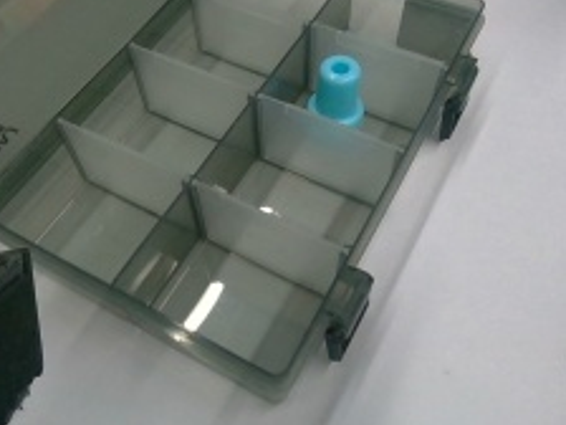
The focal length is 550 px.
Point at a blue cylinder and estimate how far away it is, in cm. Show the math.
Pixel: (334, 99)
Edges: (317, 91), (357, 91)
Apparent span = 357 - 317 = 40 px
Real span ≈ 1.7 cm
Depth = focal length · real span / apparent span = 550 · 1.7 / 40 = 23.4 cm
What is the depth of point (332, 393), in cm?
20.4
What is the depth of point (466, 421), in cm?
19.8
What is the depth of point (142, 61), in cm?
24.2
